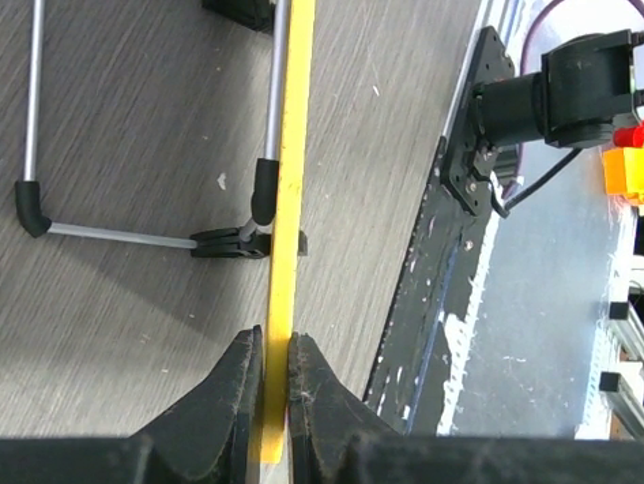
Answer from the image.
- How much farther than the point at x=207, y=438 is the point at x=452, y=94 from the camera (centimetres)?
- 50.4cm
- What distance separates the point at x=41, y=187 from the point at x=228, y=301 (centimetres)?
- 12.8cm
- How far away does the point at x=55, y=75 sit from the point where this was shot (centimetres)?
- 27.8cm
- Estimate the distance from the camera to the point at x=228, y=301. Answer in centimetres.
- 35.2cm
- Say whether the point at x=290, y=225 sits closer to the lens than the point at x=345, y=100 does.
- Yes
